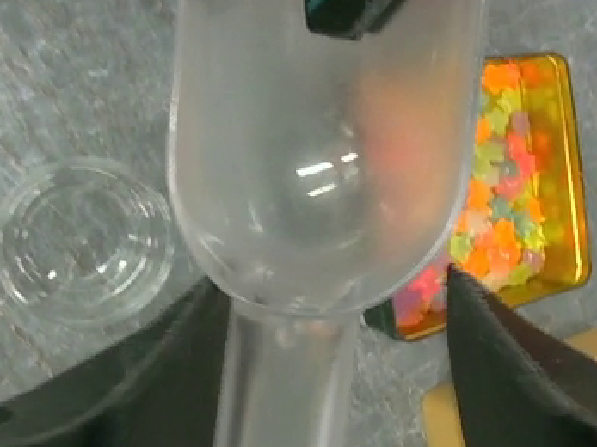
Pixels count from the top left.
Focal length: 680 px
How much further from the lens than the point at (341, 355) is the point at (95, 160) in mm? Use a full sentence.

Compared with the point at (341, 355), the point at (95, 160) is farther from the lens by 256 millimetres.

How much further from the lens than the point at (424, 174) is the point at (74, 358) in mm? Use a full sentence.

Compared with the point at (424, 174), the point at (74, 358) is farther from the lens by 253 millimetres.

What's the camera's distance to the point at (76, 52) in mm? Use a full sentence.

Relative to the camera, the point at (76, 52) sits at a depth of 380 millimetres.

